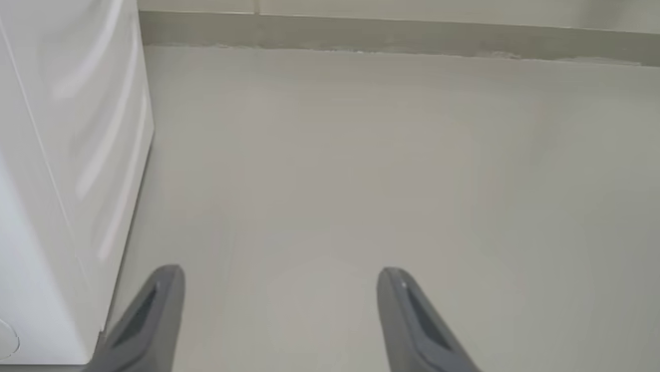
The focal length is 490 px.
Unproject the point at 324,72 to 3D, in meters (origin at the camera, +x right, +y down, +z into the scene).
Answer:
(-0.017, -0.222, 1.007)

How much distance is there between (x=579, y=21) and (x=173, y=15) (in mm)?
853

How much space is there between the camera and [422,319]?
9.8cm

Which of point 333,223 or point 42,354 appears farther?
point 333,223

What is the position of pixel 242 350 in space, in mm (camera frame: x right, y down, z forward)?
(-93, 173, 500)

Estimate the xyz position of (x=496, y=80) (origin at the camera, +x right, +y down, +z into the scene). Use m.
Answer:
(0.319, -0.204, 1.043)

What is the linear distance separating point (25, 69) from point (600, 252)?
27.19 inches

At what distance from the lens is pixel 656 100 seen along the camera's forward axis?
1.05 meters

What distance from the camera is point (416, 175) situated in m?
0.78

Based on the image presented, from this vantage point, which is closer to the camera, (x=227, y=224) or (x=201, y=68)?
(x=227, y=224)

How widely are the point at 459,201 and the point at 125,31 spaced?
500 mm

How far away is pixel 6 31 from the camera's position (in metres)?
0.28

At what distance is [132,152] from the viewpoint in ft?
2.05

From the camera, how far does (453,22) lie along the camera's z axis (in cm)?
108.0

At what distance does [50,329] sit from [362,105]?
663 millimetres

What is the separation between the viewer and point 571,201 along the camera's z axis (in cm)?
76.8

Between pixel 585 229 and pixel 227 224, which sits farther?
pixel 585 229

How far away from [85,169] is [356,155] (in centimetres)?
45.5

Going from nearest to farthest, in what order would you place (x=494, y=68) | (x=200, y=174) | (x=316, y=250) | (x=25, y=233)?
(x=25, y=233)
(x=316, y=250)
(x=200, y=174)
(x=494, y=68)

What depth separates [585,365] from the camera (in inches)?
21.56

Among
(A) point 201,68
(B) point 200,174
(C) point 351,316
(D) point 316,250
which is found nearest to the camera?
(C) point 351,316

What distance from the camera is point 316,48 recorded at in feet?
3.52

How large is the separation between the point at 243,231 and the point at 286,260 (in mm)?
73
